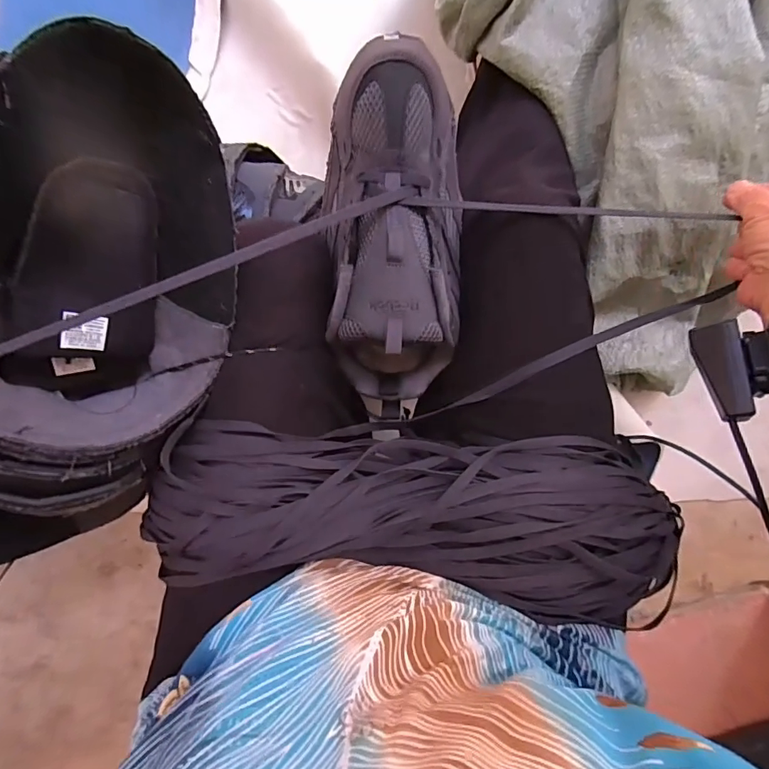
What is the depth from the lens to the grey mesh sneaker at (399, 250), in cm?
35.2
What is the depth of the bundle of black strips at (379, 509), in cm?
33.0
